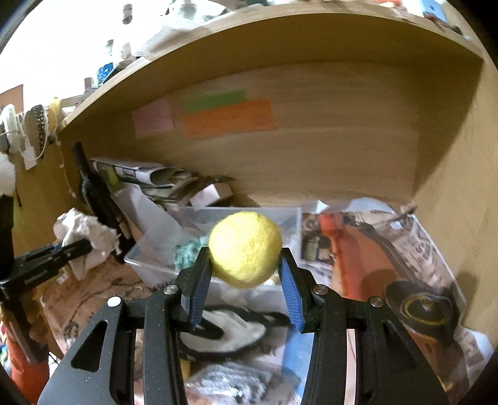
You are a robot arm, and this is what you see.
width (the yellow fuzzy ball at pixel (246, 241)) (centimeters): 4.2
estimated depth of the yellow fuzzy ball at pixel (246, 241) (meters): 0.104
